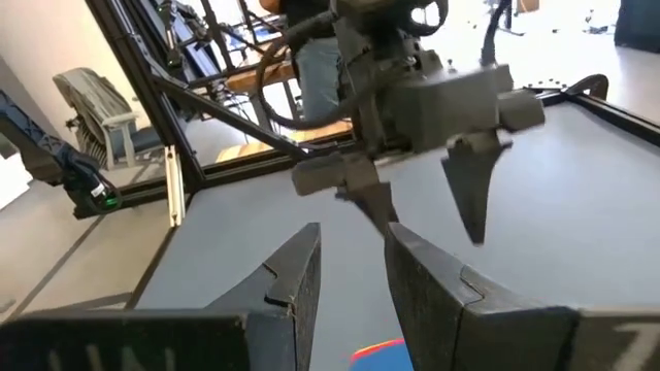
Operator: Need the left-right offset of the stacked measuring cups at (377, 356) wrt the fingertips.
Robot: 3.6cm right
Operator: The stacked measuring cups at (377, 356): how far in front of the fingers, along the direction the hand points?
Robot: 14.0cm
Operator: Estimate the vertical offset, in the end effector's frame, from the end-effector axis to the stacked measuring cups at (377, 356).
Robot: 20.4cm down
